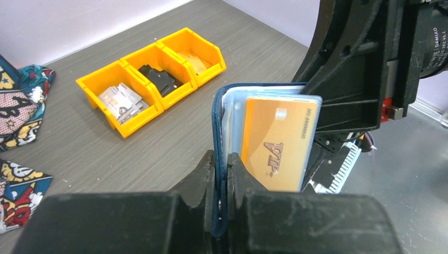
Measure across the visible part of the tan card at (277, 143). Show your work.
Real span ≈ 5.4 cm
Opposite edges: (242, 139), (309, 147)
Apparent span = √((309 - 242)² + (147 - 139)²) = 67 px
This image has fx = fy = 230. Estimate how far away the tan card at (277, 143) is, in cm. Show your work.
Depth = focal length × real span / apparent span = 230 × 5.4 / 67 = 18.5 cm
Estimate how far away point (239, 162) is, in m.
0.119
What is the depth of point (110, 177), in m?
0.498
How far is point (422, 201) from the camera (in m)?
0.545
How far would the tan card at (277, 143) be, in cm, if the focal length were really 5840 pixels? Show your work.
Depth = focal length × real span / apparent span = 5840 × 5.4 / 67 = 470.7 cm
